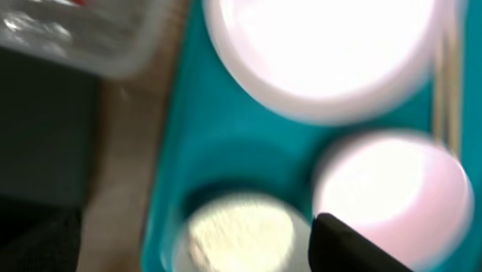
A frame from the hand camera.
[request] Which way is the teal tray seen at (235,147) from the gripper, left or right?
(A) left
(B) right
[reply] B
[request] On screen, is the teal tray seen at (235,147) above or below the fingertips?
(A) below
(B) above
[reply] B
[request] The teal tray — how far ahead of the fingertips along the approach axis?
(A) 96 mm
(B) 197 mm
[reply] B
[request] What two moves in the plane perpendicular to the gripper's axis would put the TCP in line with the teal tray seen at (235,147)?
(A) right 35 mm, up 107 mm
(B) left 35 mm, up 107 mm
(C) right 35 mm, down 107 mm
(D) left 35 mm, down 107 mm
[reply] C
